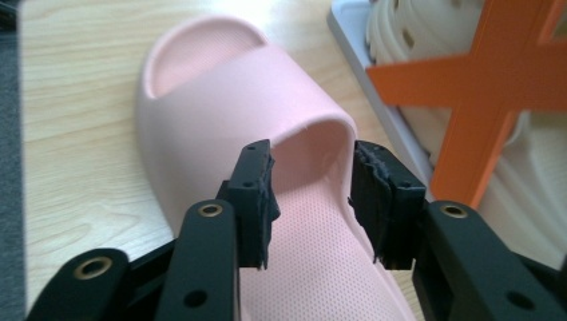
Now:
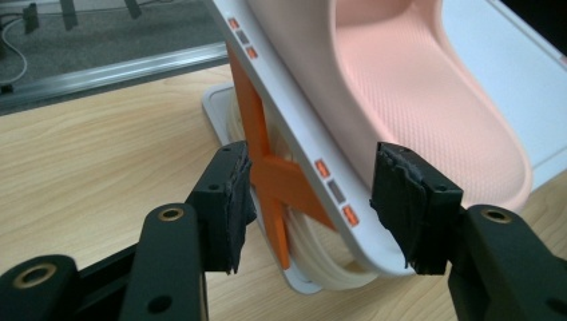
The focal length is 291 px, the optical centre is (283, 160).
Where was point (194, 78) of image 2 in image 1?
out of view
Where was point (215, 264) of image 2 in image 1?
on the gripper
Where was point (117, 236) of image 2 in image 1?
hidden
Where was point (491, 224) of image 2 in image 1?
on the gripper
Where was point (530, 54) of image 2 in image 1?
out of view
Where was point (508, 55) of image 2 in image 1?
out of view
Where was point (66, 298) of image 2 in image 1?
on the gripper
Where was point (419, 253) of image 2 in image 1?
on the gripper
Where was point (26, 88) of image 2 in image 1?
hidden
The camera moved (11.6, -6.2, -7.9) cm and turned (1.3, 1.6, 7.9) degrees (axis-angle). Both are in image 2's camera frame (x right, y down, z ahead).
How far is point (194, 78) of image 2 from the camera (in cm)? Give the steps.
In image 1: out of view, so can't triangulate
Estimated depth ≈ 37.3 cm
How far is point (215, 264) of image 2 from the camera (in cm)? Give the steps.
In image 1: it moves with the camera, so can't triangulate
Estimated depth ≈ 8.0 cm
